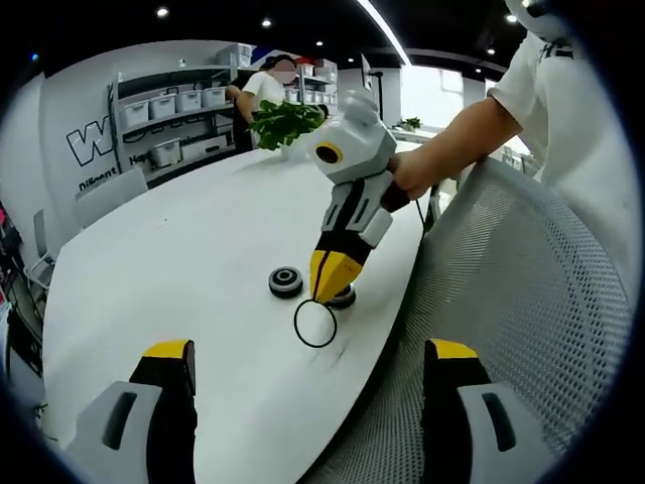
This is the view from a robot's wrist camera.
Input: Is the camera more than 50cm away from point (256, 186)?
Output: yes
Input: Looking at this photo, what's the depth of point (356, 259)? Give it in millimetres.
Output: 180mm
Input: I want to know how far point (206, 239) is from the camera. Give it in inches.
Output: 15.2in
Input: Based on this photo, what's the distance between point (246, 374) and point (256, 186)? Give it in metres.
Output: 0.578m
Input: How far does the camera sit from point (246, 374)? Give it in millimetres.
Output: 173mm
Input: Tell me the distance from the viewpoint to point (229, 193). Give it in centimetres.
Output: 61.2cm
